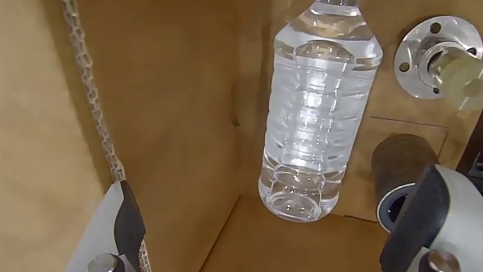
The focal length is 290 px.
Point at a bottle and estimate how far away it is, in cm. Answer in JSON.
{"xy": [328, 55], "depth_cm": 17.6}
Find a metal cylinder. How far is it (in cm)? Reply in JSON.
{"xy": [401, 159], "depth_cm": 21.5}
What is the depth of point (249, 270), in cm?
24.4
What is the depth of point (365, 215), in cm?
29.2
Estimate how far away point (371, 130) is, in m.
0.246
